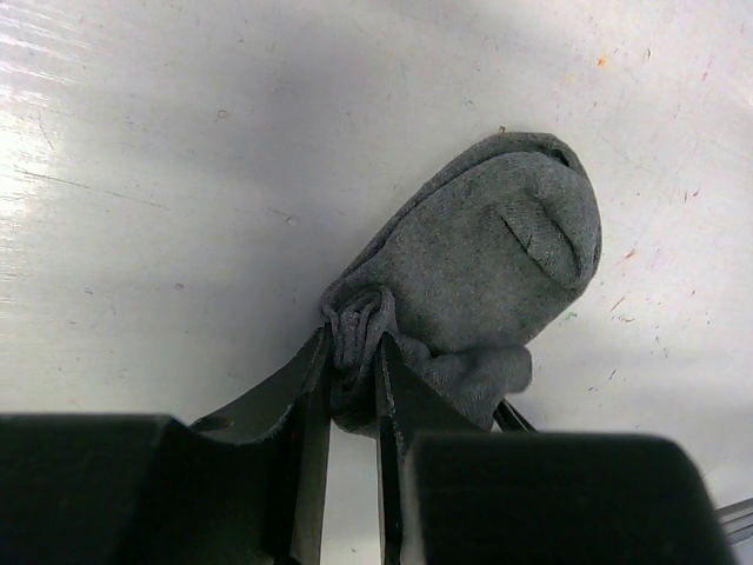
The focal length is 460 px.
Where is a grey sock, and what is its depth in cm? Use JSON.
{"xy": [492, 247], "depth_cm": 16.1}
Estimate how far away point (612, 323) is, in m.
0.23
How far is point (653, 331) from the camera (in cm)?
25.2
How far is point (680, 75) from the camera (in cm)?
17.3
